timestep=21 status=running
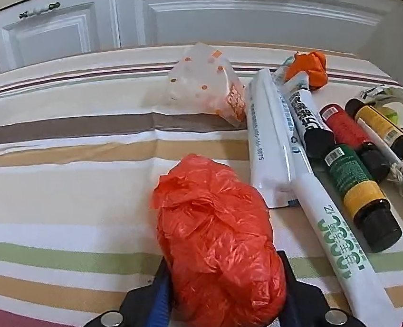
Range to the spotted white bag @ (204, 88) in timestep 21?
Somewhere near 22.9 cm.
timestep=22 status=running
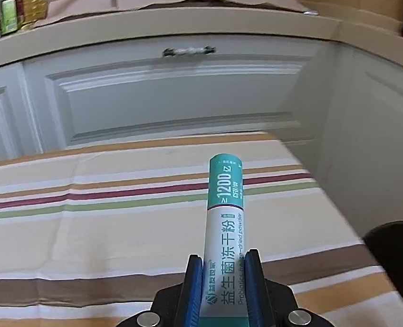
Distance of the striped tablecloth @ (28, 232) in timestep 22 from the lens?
That's 26.3 cm.
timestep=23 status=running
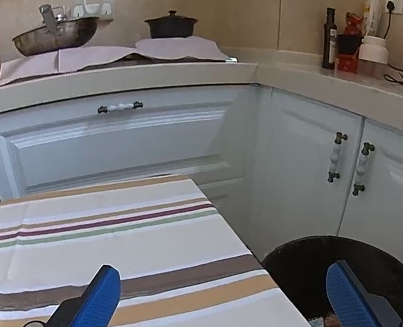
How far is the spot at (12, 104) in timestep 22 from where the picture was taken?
Close to 58.7 cm.
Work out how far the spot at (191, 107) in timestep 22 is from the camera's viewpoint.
Roughly 72.1 cm.
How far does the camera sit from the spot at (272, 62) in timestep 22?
Approximately 69.8 cm.
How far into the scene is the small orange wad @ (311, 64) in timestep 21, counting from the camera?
It's roughly 26.0 cm from the lens.
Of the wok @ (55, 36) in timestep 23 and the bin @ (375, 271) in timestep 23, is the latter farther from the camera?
No.
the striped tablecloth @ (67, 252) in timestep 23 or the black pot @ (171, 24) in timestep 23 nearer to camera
The striped tablecloth is nearer.
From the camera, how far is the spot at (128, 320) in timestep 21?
Roughly 7.5 cm from the viewpoint.
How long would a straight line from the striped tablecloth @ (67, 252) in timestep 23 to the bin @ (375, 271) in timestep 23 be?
roughly 47.9 cm
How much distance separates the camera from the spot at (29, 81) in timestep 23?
It's 61.1 cm away.
